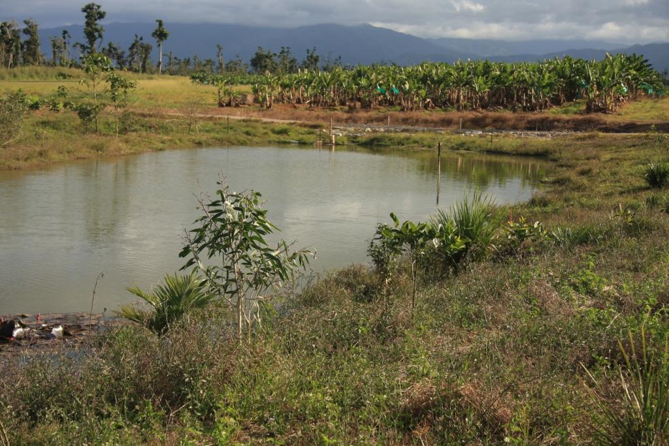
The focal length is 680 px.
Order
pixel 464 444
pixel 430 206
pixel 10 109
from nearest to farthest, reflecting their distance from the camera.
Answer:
pixel 464 444
pixel 430 206
pixel 10 109

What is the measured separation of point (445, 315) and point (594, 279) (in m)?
1.89

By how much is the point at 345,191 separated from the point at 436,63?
5445 centimetres

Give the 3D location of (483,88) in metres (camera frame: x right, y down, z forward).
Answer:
(12.04, -10.85, 54.47)

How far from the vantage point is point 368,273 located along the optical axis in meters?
10.3

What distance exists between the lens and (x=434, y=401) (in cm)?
470

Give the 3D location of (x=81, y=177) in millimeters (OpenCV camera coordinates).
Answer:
(-8722, -1580, 23328)

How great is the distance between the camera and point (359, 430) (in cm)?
441

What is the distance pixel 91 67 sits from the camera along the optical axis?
105ft

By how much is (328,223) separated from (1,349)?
9.86 m

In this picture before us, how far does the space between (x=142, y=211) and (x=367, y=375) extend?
1355cm

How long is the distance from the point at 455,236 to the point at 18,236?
9.41 meters

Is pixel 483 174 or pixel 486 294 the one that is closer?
pixel 486 294

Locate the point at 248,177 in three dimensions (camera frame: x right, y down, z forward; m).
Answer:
(-3.11, -1.63, 24.44)

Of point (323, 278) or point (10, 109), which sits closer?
point (323, 278)

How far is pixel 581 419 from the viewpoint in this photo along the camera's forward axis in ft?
14.1

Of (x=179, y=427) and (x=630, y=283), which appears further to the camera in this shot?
(x=630, y=283)

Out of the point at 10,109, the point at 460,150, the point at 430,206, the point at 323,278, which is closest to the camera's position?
the point at 323,278

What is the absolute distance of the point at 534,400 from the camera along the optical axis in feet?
14.5

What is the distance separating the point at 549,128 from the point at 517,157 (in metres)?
12.3

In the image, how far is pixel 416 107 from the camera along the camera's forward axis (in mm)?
56719

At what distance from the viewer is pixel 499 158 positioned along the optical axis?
117 ft

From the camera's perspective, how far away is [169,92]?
60.7 meters
